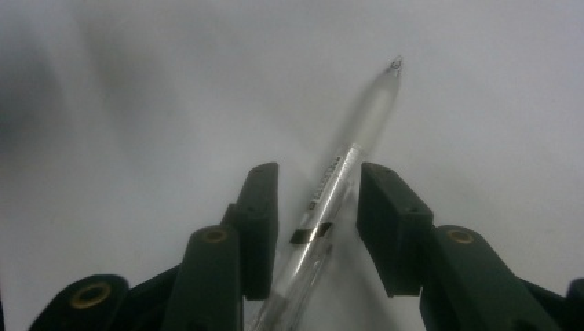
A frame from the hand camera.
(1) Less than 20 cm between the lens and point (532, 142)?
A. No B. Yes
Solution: B
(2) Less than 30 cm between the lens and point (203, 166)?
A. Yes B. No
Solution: A
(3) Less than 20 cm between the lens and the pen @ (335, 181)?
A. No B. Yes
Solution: B
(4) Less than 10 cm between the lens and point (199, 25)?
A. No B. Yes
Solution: A
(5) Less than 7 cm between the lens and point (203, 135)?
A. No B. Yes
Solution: A
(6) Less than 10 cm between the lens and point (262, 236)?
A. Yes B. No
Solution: A
